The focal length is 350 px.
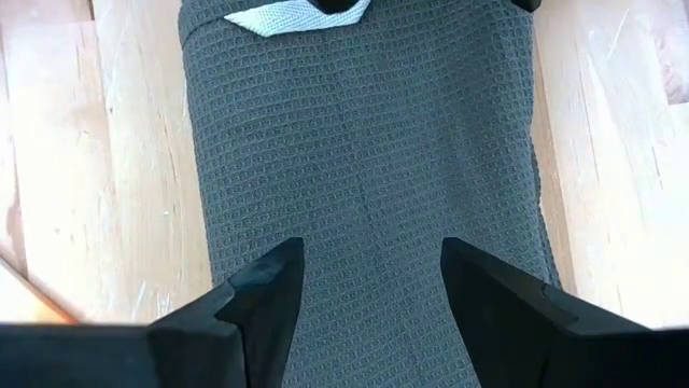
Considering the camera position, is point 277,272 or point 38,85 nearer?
point 277,272

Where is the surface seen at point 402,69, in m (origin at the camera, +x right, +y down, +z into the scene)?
(0.029, -0.059, 0.168)

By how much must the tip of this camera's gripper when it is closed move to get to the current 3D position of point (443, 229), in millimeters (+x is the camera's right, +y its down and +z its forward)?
(38, 0, 59)

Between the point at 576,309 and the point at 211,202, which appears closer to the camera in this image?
the point at 576,309

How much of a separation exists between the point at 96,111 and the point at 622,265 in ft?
0.94

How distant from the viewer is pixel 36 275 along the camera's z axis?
0.536 feet

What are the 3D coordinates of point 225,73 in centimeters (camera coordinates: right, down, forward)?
(-5.2, -5.2, 15.3)

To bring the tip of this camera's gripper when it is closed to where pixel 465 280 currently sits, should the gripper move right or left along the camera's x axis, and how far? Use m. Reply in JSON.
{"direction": "right", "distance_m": 0.022}

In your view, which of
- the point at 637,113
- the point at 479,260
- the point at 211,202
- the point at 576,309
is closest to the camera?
the point at 576,309

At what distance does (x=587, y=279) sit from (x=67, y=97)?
0.28 meters

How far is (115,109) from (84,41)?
38mm

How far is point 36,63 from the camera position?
16.9 cm

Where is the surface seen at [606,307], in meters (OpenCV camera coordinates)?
(0.144, 0.063, 0.187)

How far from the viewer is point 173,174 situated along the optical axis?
171mm

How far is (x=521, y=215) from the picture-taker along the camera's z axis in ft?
0.54

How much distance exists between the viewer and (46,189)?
0.17 meters

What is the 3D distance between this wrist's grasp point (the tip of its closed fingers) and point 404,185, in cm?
6.5

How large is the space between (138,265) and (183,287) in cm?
2.4

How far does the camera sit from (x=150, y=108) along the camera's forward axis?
0.17m

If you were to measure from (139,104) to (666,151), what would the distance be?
0.29 m

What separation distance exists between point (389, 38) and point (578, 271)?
0.521 ft

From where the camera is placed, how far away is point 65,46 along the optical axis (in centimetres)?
17.1

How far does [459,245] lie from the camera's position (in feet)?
0.32

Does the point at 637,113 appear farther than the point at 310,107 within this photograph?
Yes

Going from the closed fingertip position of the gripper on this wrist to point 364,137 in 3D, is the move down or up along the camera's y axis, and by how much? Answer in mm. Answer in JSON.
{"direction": "up", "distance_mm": 44}

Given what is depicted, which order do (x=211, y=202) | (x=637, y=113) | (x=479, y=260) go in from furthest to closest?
(x=637, y=113) → (x=211, y=202) → (x=479, y=260)

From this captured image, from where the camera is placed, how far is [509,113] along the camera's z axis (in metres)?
0.16
